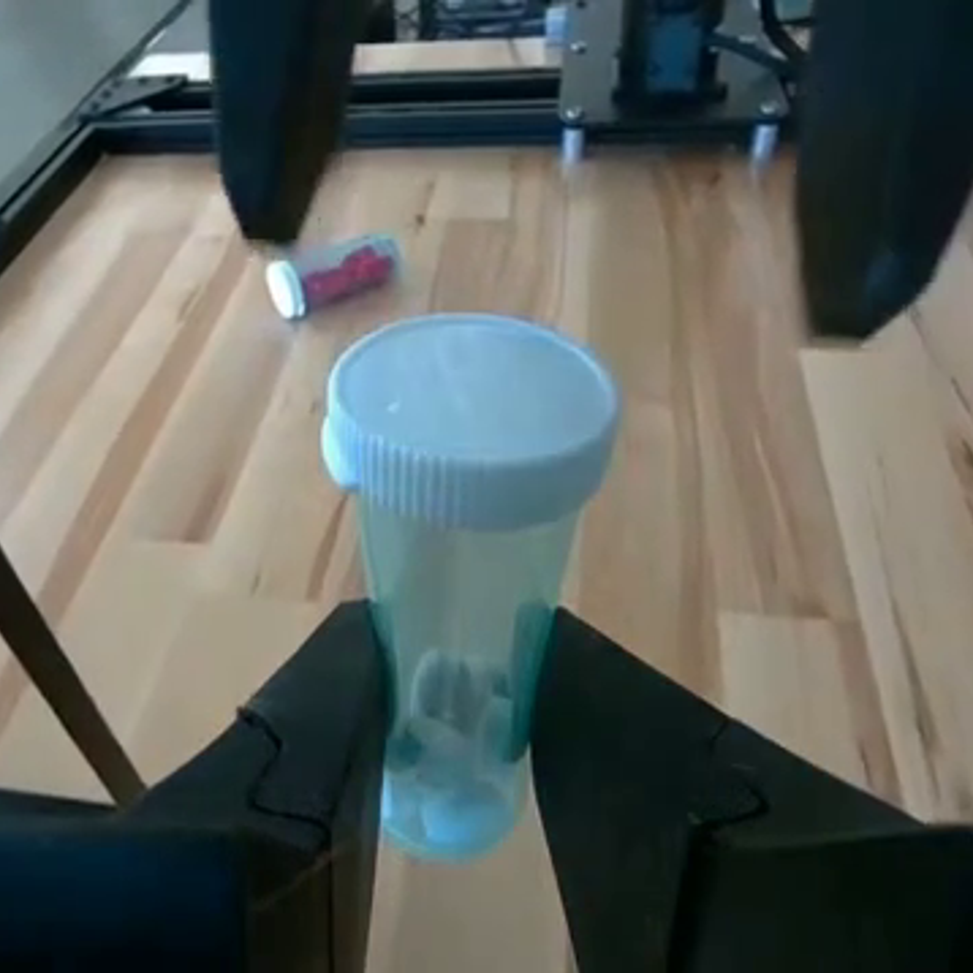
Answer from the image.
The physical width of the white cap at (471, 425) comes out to 2.3 cm.
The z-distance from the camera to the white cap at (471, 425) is 7.1 cm.
